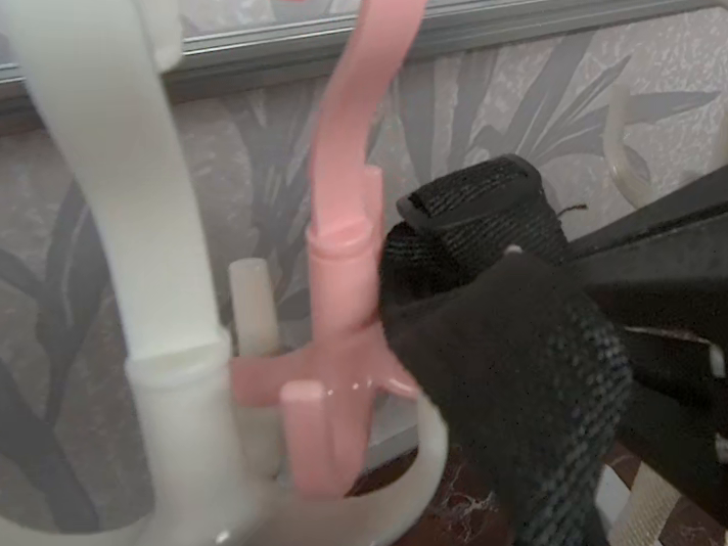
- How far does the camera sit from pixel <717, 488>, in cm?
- roughly 13.4 centimetres
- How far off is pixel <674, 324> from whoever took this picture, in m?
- roughly 0.121 metres
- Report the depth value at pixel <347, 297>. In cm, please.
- roughly 13.8 centimetres
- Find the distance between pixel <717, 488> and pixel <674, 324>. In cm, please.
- roughly 3.7 centimetres
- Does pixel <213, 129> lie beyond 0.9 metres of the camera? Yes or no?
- no
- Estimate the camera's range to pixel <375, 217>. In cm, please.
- roughly 13.6 centimetres
